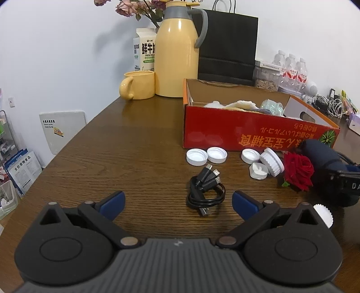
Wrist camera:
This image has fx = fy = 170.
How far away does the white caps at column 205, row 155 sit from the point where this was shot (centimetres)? 23.8
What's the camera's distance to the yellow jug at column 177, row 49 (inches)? 16.5
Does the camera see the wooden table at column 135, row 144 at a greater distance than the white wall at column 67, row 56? No
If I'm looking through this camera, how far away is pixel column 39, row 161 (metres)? 1.081
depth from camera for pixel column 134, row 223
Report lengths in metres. 0.155
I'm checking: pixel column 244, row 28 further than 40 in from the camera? No
